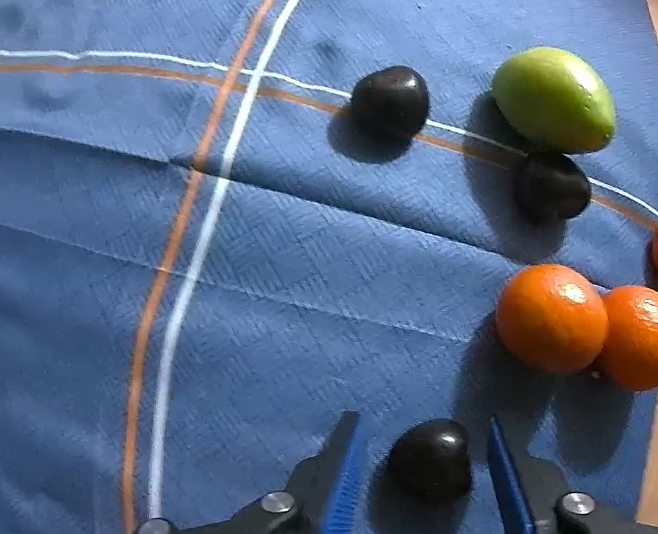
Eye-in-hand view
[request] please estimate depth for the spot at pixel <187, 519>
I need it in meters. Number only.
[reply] 0.112
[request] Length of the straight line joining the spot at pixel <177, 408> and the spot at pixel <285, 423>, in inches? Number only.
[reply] 1.4
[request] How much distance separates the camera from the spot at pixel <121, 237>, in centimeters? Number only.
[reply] 12.8
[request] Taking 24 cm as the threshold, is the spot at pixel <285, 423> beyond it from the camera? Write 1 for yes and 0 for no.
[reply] 0
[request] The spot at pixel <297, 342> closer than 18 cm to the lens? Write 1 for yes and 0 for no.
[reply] 1
